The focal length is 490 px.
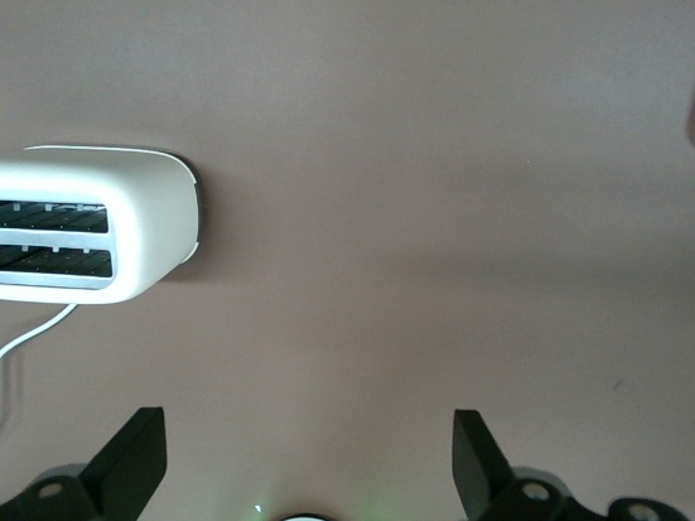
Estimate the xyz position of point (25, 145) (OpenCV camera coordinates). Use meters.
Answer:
(-0.384, -0.137, 0.569)

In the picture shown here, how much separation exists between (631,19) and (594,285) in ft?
0.970

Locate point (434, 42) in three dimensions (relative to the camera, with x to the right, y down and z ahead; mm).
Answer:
(93, -234, 521)

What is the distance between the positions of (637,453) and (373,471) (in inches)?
14.03

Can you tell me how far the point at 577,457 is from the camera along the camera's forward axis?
66.8 centimetres

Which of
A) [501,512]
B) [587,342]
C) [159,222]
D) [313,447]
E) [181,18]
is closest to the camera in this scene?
[501,512]

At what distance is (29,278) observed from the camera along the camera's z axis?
1.479ft

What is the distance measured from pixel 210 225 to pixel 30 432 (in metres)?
0.420

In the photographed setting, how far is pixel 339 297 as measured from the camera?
612 millimetres

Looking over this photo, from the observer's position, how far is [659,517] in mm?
96

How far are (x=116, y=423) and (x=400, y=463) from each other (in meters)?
0.402

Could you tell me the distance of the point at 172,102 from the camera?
1.801 ft

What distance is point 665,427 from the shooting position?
25.57 inches

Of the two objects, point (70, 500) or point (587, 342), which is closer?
point (70, 500)

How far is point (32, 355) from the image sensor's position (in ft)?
2.145

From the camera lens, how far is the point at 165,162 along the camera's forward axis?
0.530 meters

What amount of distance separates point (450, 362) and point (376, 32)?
15.99 inches

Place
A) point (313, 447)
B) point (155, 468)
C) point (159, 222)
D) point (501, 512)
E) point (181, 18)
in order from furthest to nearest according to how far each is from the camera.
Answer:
1. point (313, 447)
2. point (181, 18)
3. point (159, 222)
4. point (155, 468)
5. point (501, 512)

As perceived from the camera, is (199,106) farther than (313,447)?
No

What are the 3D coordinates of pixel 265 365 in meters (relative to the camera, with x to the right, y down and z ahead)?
(-0.108, 0.138, 0.644)

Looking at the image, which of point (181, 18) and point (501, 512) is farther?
point (181, 18)

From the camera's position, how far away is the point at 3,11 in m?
0.526

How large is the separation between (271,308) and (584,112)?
1.408ft
